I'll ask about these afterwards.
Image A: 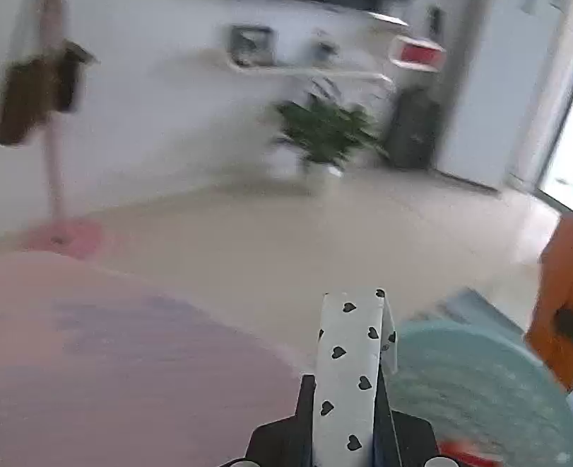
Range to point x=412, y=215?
roughly 213 cm

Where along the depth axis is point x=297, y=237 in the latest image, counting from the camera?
roughly 179 cm

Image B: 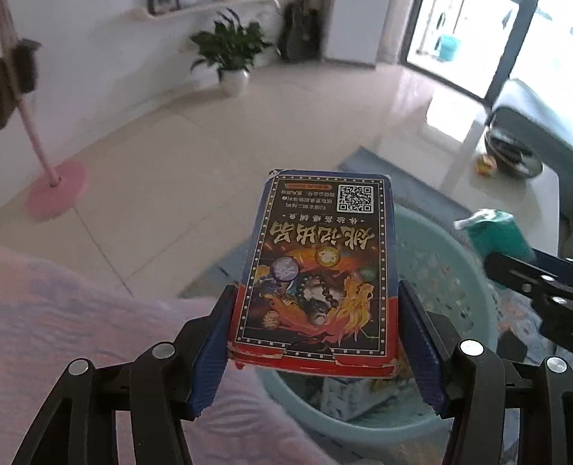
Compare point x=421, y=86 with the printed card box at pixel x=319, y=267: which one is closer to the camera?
the printed card box at pixel x=319, y=267

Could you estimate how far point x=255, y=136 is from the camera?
roughly 152 cm

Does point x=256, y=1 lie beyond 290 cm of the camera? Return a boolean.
false

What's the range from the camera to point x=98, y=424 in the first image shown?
roughly 21 cm

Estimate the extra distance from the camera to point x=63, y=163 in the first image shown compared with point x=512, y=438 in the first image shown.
roughly 111 cm

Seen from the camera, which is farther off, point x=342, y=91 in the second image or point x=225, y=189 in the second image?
point x=342, y=91 in the second image

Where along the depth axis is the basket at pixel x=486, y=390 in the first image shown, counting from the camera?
roughly 46 cm

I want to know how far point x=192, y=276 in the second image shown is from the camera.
roughly 100 cm

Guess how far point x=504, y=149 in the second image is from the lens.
roughly 89 cm

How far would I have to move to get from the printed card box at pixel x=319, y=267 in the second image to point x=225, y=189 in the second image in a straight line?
roughly 120 cm

